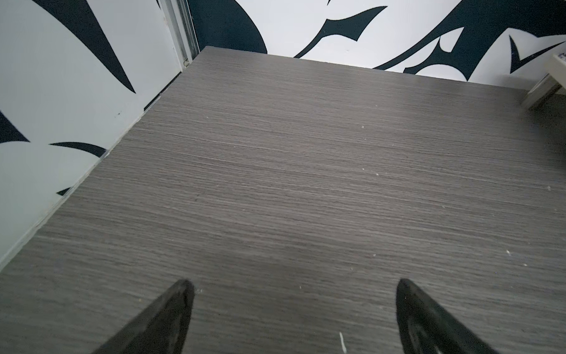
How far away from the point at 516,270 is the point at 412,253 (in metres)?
0.083

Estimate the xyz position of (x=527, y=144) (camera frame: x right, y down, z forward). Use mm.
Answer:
(315, -39, 255)

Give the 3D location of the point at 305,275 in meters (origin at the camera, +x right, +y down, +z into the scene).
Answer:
(0.018, 0.070, 0.160)

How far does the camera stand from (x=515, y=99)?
1.042ft

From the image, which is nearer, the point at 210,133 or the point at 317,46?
the point at 210,133

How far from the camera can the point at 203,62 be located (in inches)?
13.87

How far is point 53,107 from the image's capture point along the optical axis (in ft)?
0.783

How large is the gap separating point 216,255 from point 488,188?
10.93 inches

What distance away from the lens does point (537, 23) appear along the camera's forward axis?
0.999ft

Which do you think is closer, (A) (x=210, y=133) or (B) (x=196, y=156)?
(B) (x=196, y=156)

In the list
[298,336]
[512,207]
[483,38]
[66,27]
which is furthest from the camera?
[483,38]

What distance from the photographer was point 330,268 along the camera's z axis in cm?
16.3

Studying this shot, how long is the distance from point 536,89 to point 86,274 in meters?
0.570

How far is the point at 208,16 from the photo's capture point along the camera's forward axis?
38.5 centimetres

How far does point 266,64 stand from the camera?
358 millimetres

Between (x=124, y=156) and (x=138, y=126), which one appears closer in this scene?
(x=124, y=156)

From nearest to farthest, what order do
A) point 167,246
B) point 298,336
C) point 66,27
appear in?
1. point 298,336
2. point 167,246
3. point 66,27

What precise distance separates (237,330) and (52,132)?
0.283 meters

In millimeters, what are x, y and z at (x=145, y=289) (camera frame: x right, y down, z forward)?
(-98, 74, 154)

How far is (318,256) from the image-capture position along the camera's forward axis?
0.169 metres

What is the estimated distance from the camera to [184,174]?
0.216 m

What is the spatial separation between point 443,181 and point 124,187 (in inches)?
12.71

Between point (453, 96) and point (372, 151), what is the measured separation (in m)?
0.203
